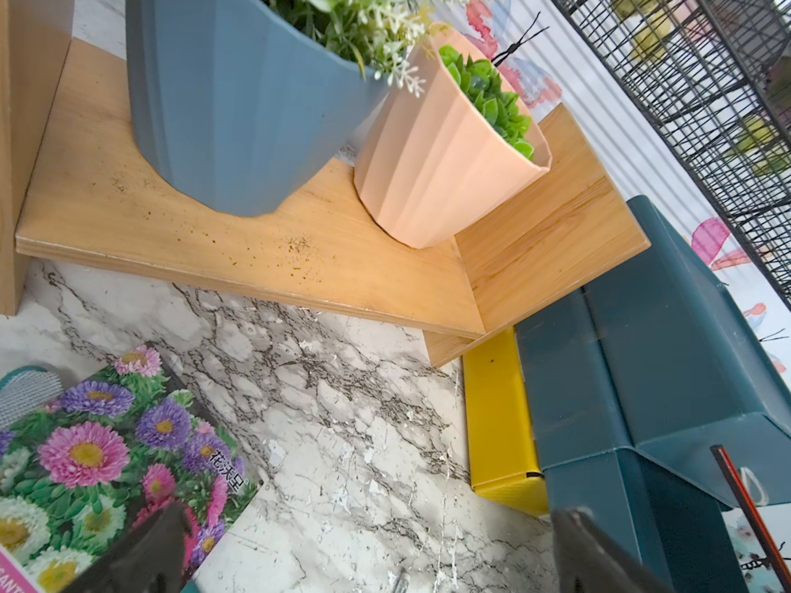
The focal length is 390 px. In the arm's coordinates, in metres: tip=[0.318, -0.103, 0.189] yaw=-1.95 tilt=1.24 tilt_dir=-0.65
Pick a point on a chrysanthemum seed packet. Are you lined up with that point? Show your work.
Chrysanthemum seed packet: at (61, 453)
Going straight down, the gripper lands at: (163, 587)
Gap right in the picture ~ -0.068 m
Gap up in the picture ~ 0.045 m
Picture right, in the arm's axes = (cos(yaw), sin(yaw)) = (cos(-1.95), sin(-1.95)) = (-0.370, -0.929)
Picture up, in the arm's axes = (-sin(yaw), cos(yaw)) = (0.929, -0.370)
Move = gap right * picture right + gap up * picture up = -0.068 * (-0.370, -0.929) + 0.045 * (0.929, -0.370) = (0.067, 0.047) m
Target = tip + move = (0.318, -0.103) + (0.067, 0.047) = (0.385, -0.056) m
Length of the move = sqrt(0.067**2 + 0.047**2) = 0.082 m
Lined up (within 0.02 m)? 0.082 >= 0.02, so no
